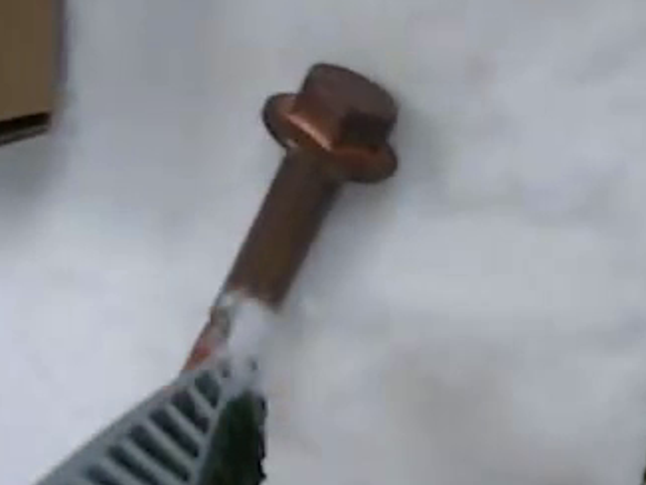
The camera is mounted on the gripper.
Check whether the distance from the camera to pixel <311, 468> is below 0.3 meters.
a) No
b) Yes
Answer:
b)
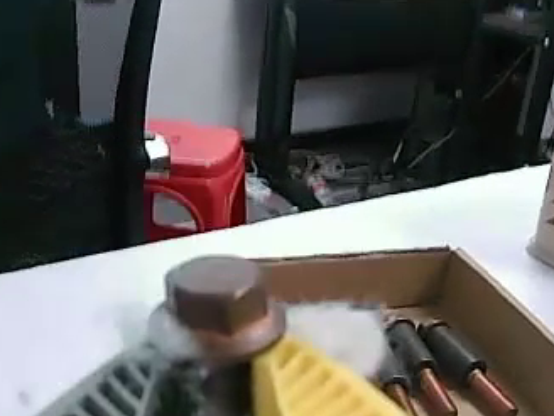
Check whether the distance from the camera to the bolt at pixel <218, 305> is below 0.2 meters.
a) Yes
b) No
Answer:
a)
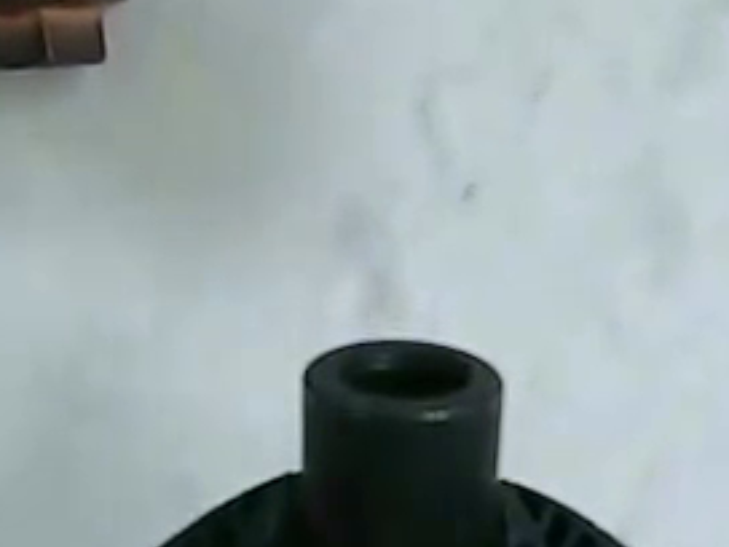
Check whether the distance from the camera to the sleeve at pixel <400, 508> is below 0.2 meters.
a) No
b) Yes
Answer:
b)
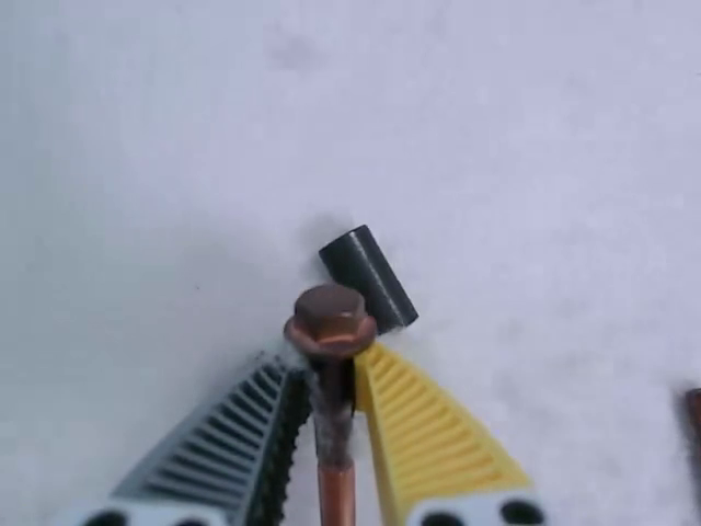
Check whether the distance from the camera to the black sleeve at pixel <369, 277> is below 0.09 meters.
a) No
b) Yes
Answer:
a)
